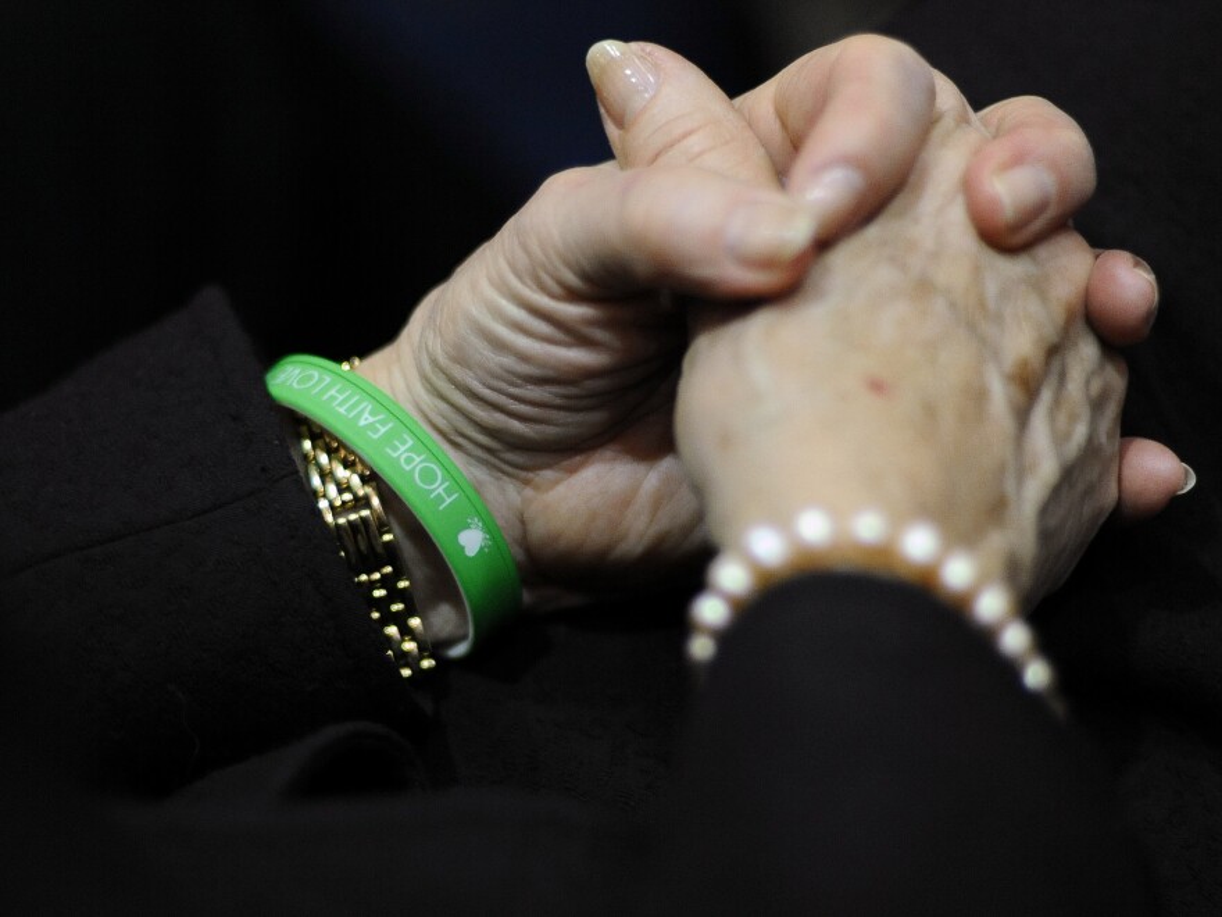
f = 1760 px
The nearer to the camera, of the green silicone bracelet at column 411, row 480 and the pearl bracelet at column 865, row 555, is the pearl bracelet.
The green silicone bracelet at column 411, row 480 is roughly thirteen millimetres across.
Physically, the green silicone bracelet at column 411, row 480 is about seventy-one millimetres in length.
